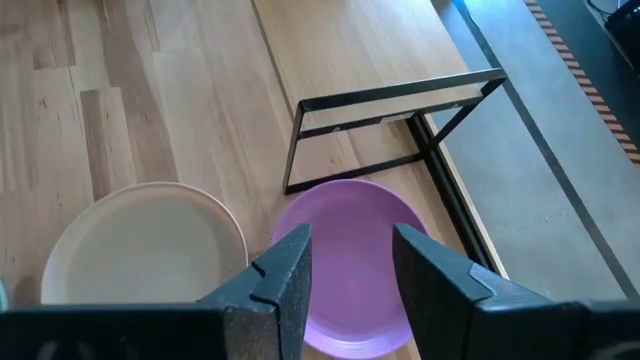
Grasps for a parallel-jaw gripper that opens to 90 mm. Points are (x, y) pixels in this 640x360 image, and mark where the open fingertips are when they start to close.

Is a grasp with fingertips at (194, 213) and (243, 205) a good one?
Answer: Yes

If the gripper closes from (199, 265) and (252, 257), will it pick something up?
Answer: No

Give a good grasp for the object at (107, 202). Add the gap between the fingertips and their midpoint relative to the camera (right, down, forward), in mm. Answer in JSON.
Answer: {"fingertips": [[178, 205], [195, 182]], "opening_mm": 32, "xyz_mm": [-159, 15, 370]}

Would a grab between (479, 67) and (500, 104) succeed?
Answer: No

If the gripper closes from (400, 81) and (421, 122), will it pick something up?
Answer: Yes

